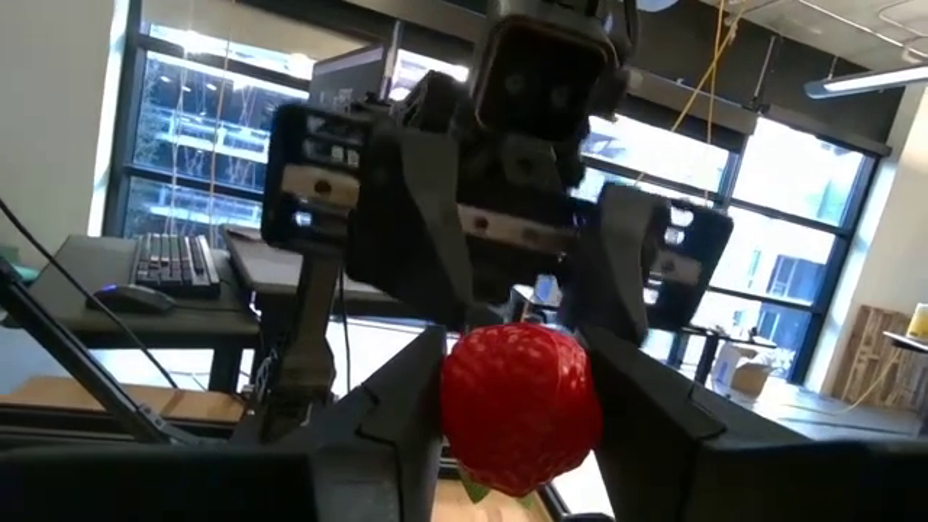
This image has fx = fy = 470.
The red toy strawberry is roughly 3 cm across.
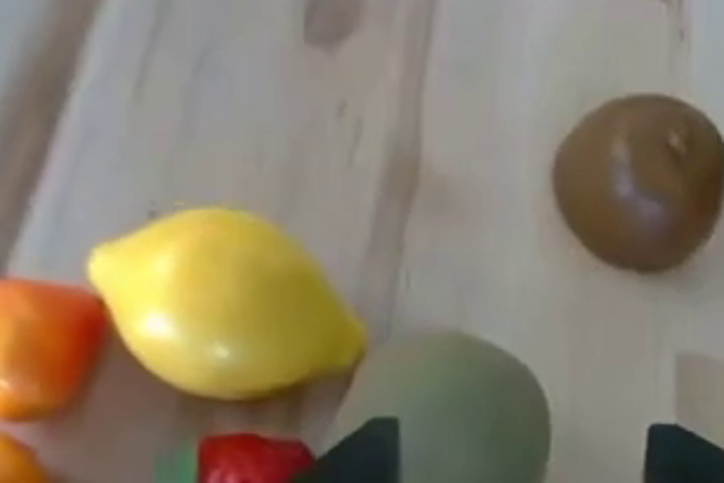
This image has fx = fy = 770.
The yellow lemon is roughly 5 cm across.
